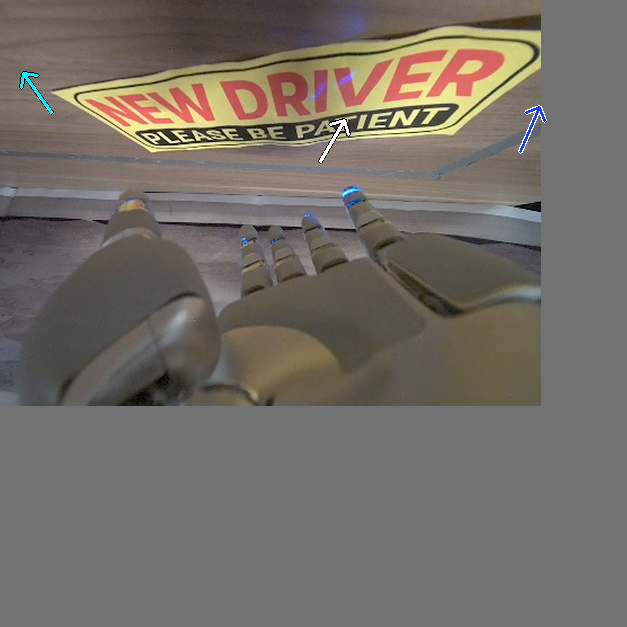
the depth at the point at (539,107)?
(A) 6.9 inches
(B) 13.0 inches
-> (A)
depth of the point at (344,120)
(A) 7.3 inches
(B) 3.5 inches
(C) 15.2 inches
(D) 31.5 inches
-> (A)
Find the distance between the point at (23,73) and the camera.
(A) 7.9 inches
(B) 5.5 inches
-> (B)
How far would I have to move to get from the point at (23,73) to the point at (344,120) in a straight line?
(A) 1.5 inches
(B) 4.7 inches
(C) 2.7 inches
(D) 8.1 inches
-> (D)
